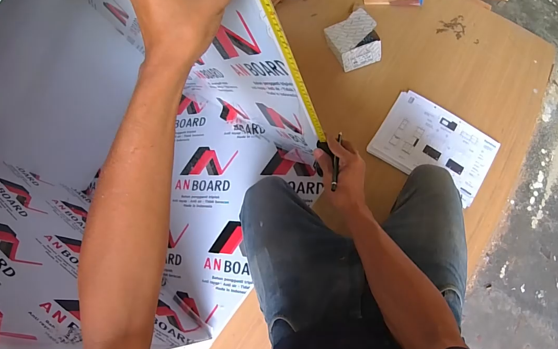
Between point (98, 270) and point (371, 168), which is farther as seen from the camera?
point (371, 168)

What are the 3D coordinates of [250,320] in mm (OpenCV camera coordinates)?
(-80, 377, 782)

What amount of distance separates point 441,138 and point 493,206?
22.0cm

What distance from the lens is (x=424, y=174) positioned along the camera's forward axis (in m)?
0.603

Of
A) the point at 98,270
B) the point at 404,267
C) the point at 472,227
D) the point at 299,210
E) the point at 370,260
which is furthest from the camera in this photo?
the point at 472,227

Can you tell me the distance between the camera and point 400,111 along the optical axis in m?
0.824

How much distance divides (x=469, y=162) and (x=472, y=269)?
0.274 meters

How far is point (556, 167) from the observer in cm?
69.3

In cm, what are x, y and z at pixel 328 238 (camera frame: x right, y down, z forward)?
(8.4, 10.9, 54.4)

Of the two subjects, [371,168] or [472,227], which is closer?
[472,227]

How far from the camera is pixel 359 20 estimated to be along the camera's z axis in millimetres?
828

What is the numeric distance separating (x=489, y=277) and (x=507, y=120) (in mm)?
436

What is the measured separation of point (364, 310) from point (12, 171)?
0.924 meters

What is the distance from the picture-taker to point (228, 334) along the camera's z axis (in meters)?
0.773

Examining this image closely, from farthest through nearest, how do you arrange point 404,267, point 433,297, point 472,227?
point 472,227, point 404,267, point 433,297

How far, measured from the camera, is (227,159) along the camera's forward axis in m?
0.849

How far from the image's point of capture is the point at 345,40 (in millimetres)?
837

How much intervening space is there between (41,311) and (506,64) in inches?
50.38

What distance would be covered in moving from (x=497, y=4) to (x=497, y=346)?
1.196 m

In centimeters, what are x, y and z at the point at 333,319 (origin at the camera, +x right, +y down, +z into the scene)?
(8.2, 21.9, 45.3)

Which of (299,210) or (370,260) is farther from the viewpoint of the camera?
(299,210)

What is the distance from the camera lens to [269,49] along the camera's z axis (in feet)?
1.236

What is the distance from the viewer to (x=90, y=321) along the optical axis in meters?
0.216
